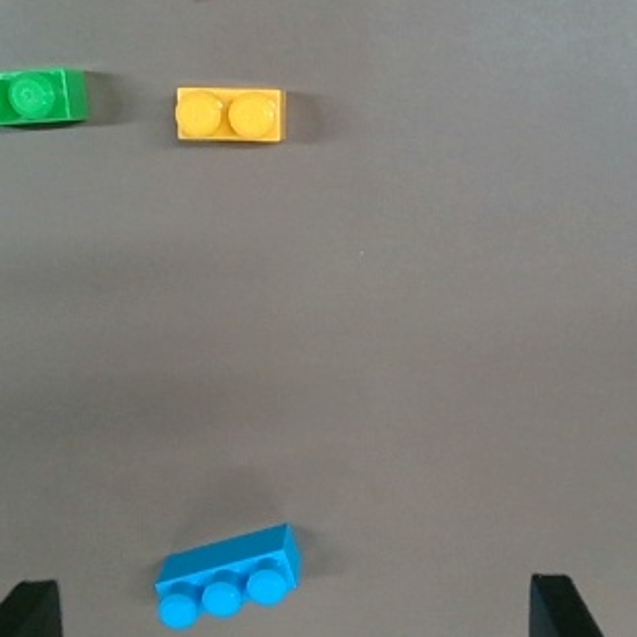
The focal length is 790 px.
1. Which way would a fan aimed from the green brick at [23, 99] at the yellow block at [231, 115] push the air, left or right as seen by the camera?
right
2. Rejecting the object shown lower in the frame, which of the blue brick at [225, 576] or the green brick at [23, 99] would be chosen?
the green brick
3. Which is horizontally closer to the left edge of the image, the yellow block at [231, 115] or the green brick at [23, 99]?
the green brick
